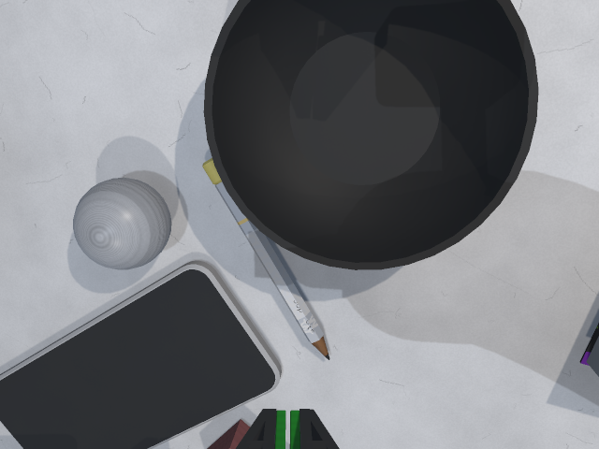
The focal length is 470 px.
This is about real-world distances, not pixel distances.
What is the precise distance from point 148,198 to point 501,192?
13.6 centimetres

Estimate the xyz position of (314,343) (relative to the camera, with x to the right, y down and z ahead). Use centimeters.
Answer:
(0.7, 5.6, 22.2)

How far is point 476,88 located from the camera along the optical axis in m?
0.177

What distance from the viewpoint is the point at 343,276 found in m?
0.219

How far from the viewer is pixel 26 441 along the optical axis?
0.261m

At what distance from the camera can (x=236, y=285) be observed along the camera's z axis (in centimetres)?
22.7

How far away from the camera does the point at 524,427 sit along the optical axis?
0.228 metres

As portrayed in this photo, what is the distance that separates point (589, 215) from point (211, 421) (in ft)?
0.681

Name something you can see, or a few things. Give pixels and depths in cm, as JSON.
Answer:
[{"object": "bowl", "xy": [370, 122], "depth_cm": 19.4}, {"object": "ball", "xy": [122, 224], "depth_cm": 18.5}, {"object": "phone", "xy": [141, 369], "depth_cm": 23.8}, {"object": "pencil", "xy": [271, 266], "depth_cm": 21.3}]

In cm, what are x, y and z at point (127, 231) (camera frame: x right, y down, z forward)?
(-6.8, 0.3, 18.6)

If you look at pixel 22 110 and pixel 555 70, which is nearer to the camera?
pixel 555 70

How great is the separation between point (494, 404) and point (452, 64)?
0.160 meters

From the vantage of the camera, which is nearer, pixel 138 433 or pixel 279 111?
pixel 279 111

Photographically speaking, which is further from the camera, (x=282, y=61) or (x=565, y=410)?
(x=565, y=410)

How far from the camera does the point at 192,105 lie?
20.6 cm

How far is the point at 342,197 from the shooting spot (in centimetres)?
20.1

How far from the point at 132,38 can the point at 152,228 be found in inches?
3.25

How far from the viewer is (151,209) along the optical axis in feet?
0.632
